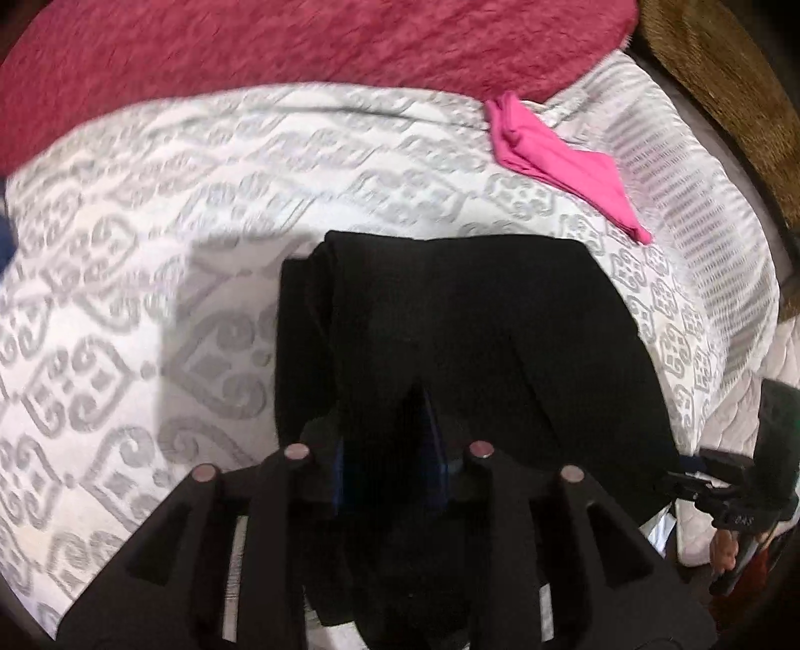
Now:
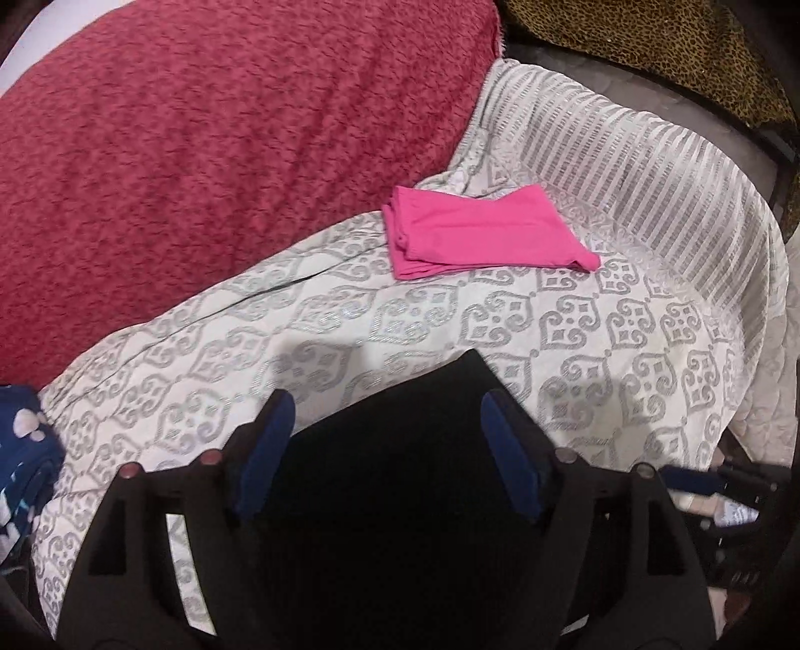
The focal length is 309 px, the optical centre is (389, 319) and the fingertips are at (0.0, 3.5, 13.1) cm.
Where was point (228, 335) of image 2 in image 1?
[317, 132]
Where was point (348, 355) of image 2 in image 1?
[462, 200]
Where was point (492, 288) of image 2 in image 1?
[578, 211]
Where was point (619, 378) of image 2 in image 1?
[659, 331]
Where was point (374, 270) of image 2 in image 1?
[477, 145]
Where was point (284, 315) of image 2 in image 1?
[391, 138]
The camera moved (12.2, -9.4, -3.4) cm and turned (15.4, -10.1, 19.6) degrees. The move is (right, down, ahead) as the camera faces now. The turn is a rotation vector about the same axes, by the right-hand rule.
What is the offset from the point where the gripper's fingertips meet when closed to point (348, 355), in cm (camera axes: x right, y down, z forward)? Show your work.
Match in image 1: (462, 200)
Lens distortion: small
Without the rotation = (462, 200) rotated by (-15.4, 10.1, -19.6) degrees = (484, 258)
Disparity in x = 484 - 348 = 136 px
Pixels from centre = 484 - 389 = 95 px
Depth = (focal length * move right - pixels from centre * move ahead) / disparity = (309 * 12.2 - 95 * (-3.4)) / 136 = (3769.8 - (-323)) / 136 = 4092.8 / 136 = 30.1 cm
Right of the camera = (x - centre x) * depth / focal length = (348 - 389) * 30.1 / 309 = -4.0 cm
Down from the camera = (y - centre y) * depth / focal length = (355 - 319) * 30.1 / 309 = 3.5 cm
Offset = (right, down, depth) - fingertips = (-4.0, 3.5, 30.1) - (0.0, 3.5, 13.1) = (-4.0, 0.0, 17.0) cm
Between the fingers? no
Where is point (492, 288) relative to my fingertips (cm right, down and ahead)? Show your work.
Match in image 1: (578, 211)
Lens distortion: too large to triangulate
Depth ~ 34.3 cm
Right of the camera ~ 12.0 cm
Down from the camera ~ -3.6 cm
Offset = (right, down, depth) - fingertips = (12.0, -3.6, 34.3) - (0.0, 3.5, 13.1) = (12.0, -7.1, 21.2) cm
Between the fingers? no
